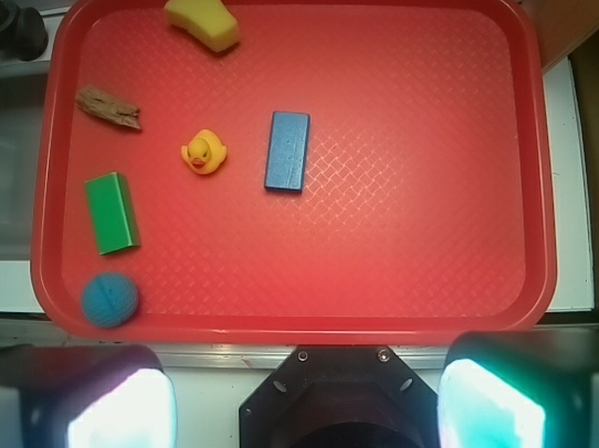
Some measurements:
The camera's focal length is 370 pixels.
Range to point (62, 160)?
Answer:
From where the picture was taken, point (62, 160) is about 11.9 inches away.
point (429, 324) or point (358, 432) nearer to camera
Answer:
Between point (429, 324) and point (358, 432), the one more in the foreground is point (358, 432).
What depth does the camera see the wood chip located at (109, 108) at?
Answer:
The distance from the camera to the wood chip located at (109, 108) is 11.8 inches.
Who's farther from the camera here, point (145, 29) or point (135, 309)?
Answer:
When point (145, 29) and point (135, 309) are compared by camera distance, the farther is point (145, 29).
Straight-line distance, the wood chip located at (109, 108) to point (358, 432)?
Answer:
distance from the wood chip located at (109, 108) to point (358, 432) is roughly 12.0 inches
